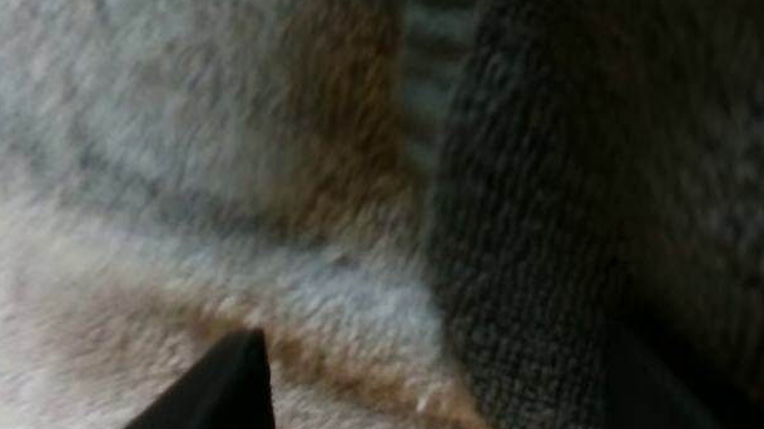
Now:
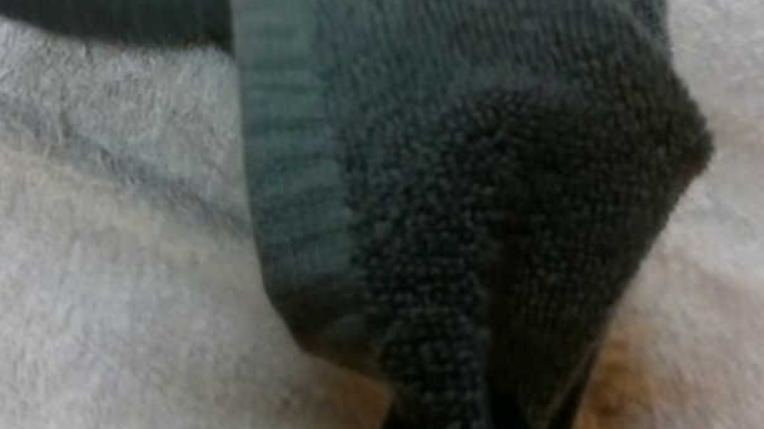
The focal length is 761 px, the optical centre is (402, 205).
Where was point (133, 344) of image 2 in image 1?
out of view
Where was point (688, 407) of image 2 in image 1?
out of view
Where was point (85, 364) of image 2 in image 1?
out of view
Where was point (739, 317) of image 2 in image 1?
out of view
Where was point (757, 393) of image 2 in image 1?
out of view
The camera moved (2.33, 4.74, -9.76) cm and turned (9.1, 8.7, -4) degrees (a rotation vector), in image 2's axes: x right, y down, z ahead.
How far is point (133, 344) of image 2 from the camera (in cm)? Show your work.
In image 1: out of view, so can't triangulate
Depth by eye ≈ 23.9 cm
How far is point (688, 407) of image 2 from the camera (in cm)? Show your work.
In image 1: out of view, so can't triangulate
Depth by eye ≈ 25.5 cm
